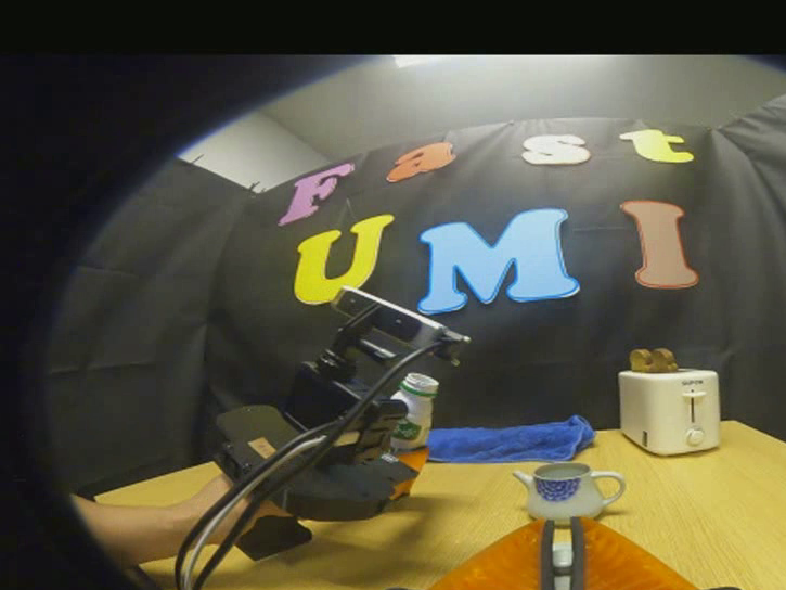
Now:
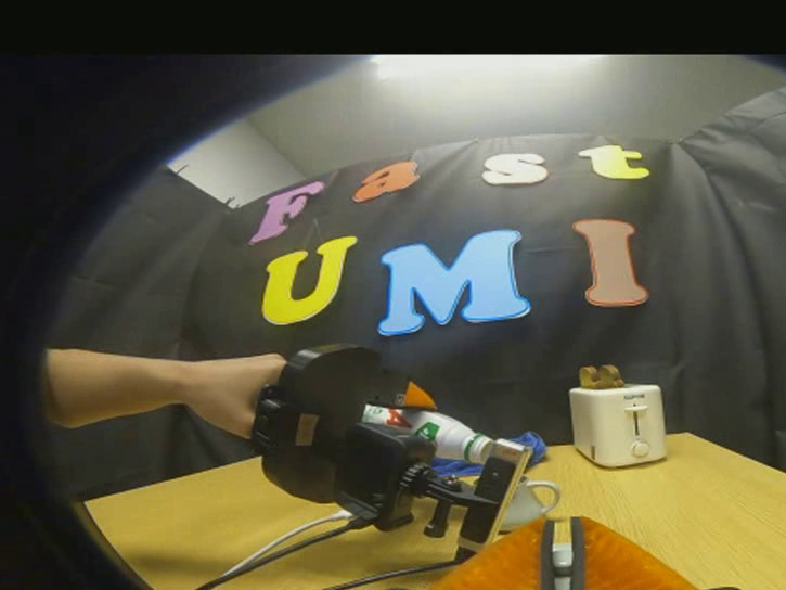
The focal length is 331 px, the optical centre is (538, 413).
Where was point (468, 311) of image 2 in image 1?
[514, 290]
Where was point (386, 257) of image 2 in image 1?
[425, 235]
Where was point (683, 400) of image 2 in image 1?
[732, 387]
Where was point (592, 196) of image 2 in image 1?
[637, 178]
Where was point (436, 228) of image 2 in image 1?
[477, 206]
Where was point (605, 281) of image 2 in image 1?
[655, 263]
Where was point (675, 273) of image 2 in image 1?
[726, 257]
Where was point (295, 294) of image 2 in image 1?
[329, 273]
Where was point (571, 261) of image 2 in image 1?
[620, 242]
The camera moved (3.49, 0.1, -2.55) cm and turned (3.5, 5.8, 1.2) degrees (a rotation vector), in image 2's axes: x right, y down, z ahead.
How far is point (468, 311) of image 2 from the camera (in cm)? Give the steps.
Same point in image 1: (514, 290)
Lens distortion: too large to triangulate
Depth by eye ≈ 70.2 cm
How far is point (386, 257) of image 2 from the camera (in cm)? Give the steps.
Same point in image 1: (425, 235)
Lens distortion: too large to triangulate
Depth by eye ≈ 68.5 cm
